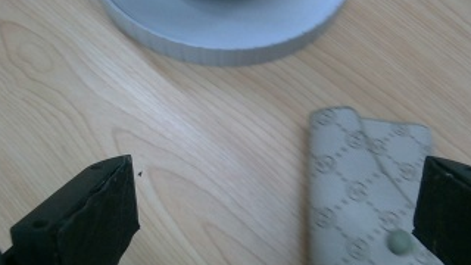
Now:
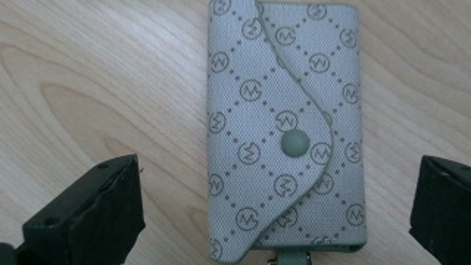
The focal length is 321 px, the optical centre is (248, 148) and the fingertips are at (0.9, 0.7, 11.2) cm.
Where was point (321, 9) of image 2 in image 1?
[403, 127]
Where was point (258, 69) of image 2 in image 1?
[362, 174]
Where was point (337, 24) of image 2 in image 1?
[418, 140]
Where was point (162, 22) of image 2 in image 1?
[261, 125]
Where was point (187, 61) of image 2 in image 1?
[281, 158]
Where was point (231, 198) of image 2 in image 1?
out of view
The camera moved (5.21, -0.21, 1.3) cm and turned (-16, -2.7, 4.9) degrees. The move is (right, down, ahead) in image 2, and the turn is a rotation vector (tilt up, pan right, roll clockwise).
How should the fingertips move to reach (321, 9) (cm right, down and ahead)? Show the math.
Same point in image 1: (403, 127)
Lens distortion: small
Without the rotation = (403, 127) rotated by (16, 2.7, -4.9) degrees = (427, 15)
Parallax in x = 427 - 321 = 106 px
Pixels from centre = 427 - 248 = 179 px
Depth = (focal length * move right - pixels from centre * move ahead) / parallax = (321 * 5.21 - 179 * 1.3) / 106 = (1672.41 - 232.7) / 106 = 1439.71 / 106 = 13.6 cm
Right of the camera = (x - centre x) * depth / focal length = (321 - 248) * 13.6 / 321 = 3.1 cm
Down from the camera = (y - centre y) * depth / focal length = (9 - 148) * 13.6 / 321 = -5.9 cm
Offset = (right, down, depth) - fingertips = (3.1, -5.9, 13.6) - (0.9, 0.7, 11.2) = (2.2, -6.6, 2.4) cm
Between the fingers? no
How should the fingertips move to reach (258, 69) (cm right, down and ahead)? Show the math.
Same point in image 1: (362, 174)
Lens distortion: small
Without the rotation = (362, 174) rotated by (16, 2.7, -4.9) degrees = (380, 72)
Parallax in x = 380 - 258 = 122 px
Pixels from centre = 380 - 248 = 132 px
Depth = (focal length * move right - pixels from centre * move ahead) / parallax = (321 * 5.21 - 132 * 1.3) / 122 = (1672.41 - 171.6) / 122 = 1500.81 / 122 = 12.3 cm
Right of the camera = (x - centre x) * depth / focal length = (258 - 248) * 12.3 / 321 = 0.4 cm
Down from the camera = (y - centre y) * depth / focal length = (69 - 148) * 12.3 / 321 = -3.0 cm
Offset = (right, down, depth) - fingertips = (0.4, -3.0, 12.3) - (0.9, 0.7, 11.2) = (-0.5, -3.7, 1.1) cm
Between the fingers? no
